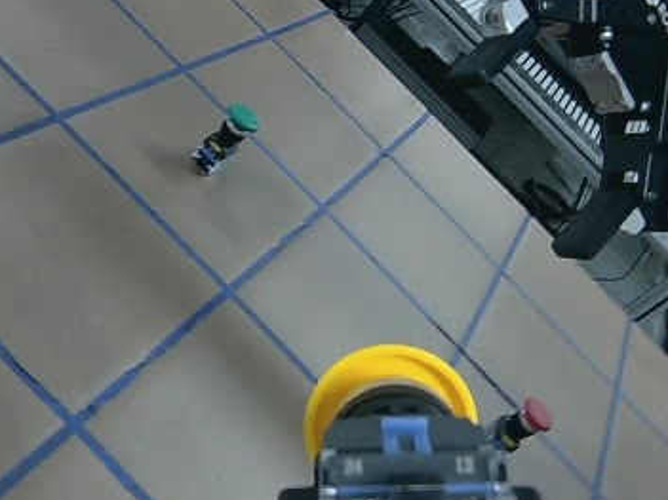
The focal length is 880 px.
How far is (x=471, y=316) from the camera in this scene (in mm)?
1156

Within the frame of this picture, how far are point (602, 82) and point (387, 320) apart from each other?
2.195 feet

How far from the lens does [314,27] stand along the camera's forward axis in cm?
139.1

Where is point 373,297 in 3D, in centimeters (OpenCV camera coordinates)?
(4.7, 5.5, 103.3)

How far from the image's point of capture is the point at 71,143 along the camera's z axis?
0.85 metres

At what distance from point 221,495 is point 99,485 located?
108 millimetres

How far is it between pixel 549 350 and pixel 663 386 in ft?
1.00

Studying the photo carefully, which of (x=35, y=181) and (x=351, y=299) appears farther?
(x=351, y=299)

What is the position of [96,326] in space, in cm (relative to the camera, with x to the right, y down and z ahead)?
(-19.6, 6.3, 73.1)

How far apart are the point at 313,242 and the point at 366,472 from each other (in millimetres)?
882

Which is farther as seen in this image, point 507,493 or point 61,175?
point 61,175

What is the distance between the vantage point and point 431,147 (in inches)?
55.22

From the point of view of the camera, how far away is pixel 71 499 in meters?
0.62

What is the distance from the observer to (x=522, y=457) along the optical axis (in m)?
1.03

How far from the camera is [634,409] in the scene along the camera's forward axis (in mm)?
1309

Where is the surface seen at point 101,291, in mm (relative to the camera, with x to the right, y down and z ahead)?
(-199, 36, 759)

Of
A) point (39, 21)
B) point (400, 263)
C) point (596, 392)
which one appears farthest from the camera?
point (596, 392)

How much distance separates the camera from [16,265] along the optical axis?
2.349 feet

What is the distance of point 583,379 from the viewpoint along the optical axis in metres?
1.26

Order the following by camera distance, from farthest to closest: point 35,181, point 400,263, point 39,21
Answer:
point 400,263 > point 39,21 > point 35,181

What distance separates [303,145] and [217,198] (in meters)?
0.22

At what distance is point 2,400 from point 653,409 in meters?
1.03
